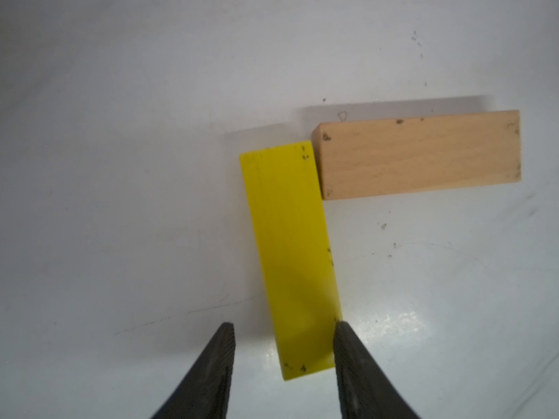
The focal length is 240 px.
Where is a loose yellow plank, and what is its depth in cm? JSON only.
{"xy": [292, 254], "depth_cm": 9.3}
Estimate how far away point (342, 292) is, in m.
0.111
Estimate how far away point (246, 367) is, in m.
0.110
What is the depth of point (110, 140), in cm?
9.9
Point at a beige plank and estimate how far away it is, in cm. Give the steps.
Pixel: (420, 154)
Edges: (315, 162), (521, 147)
Size in the image = sqrt((521 - 315)**2 + (162 - 147)**2) = 207 px
True size ~ 8.8 cm
Depth = focal length * true size / size in the image = 240 * 8.8 / 207 = 10.2 cm
